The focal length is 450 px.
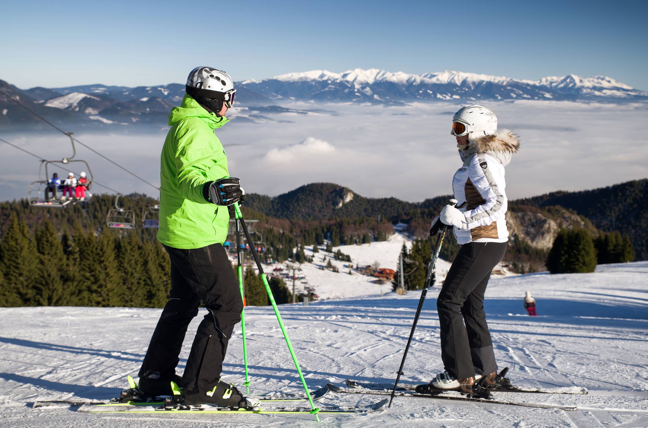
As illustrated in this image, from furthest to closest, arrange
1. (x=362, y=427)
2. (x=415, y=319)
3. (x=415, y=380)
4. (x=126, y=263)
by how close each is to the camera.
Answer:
(x=126, y=263)
(x=415, y=380)
(x=415, y=319)
(x=362, y=427)

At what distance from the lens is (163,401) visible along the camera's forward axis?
3.07m

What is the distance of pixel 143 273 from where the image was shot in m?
39.8

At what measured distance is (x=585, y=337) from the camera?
623 cm

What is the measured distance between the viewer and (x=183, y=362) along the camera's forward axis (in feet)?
15.6

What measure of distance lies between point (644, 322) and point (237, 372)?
780cm

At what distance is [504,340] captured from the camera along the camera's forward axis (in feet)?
19.5

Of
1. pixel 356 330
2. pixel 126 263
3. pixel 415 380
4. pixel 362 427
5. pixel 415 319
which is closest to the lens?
pixel 362 427

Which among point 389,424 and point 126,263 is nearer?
point 389,424

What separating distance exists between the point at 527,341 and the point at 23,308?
1034 centimetres

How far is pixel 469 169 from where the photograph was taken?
3213mm

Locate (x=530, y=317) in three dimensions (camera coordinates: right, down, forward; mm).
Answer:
(4045, 2027, 8734)

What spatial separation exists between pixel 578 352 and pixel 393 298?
43.4 feet

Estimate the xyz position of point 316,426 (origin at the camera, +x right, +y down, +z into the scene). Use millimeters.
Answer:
(-47, 1276, 2678)

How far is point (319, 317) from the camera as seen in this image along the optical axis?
27.4 ft

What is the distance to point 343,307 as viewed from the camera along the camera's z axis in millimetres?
11664

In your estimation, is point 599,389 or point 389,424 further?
point 599,389

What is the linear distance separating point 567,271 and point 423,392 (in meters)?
45.6

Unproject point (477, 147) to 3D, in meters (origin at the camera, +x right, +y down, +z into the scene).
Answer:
(1.12, -0.49, 3.23)

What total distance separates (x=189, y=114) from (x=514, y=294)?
56.2 ft

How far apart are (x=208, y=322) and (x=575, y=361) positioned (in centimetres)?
398

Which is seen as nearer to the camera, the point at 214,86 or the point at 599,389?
the point at 214,86

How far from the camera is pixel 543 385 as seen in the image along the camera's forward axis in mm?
3828
